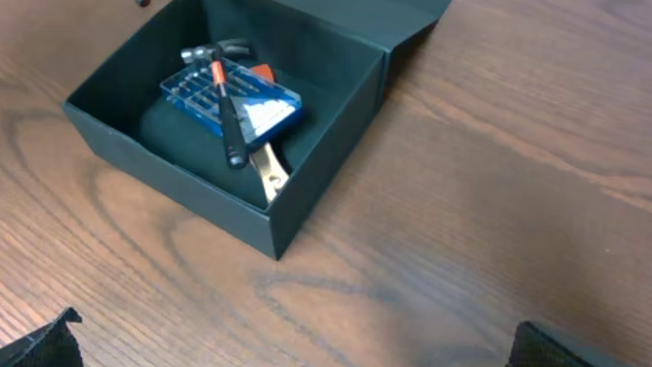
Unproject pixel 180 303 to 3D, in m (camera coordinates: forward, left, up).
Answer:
(0.340, 0.113, -0.093)

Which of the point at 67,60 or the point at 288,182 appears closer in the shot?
the point at 288,182

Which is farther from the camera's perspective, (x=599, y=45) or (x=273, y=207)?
(x=599, y=45)

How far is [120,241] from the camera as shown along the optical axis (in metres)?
0.364

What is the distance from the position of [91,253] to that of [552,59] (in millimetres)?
491

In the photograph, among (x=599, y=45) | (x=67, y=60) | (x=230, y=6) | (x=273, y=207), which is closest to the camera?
(x=273, y=207)

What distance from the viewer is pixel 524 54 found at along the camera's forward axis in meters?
0.497

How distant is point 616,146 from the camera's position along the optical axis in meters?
0.438

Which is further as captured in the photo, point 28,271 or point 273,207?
point 28,271

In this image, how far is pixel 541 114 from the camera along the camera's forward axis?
45.5 cm

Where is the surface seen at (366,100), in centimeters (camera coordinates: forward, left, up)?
(38.7, -3.3, 7.0)

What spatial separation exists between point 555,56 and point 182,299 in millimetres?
447

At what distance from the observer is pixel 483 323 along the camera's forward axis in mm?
346

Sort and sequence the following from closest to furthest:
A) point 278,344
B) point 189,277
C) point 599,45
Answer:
point 278,344, point 189,277, point 599,45

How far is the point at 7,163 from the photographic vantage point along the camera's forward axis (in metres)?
0.398

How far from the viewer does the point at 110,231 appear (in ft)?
1.208

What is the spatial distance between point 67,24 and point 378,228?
0.421 m

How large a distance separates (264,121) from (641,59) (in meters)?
0.406

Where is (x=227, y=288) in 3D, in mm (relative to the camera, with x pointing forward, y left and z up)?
(348, 78, -83)

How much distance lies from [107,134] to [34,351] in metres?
0.284

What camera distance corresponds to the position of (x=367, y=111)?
1.343 feet

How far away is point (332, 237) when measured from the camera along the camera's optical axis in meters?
0.376

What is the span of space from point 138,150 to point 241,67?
140mm
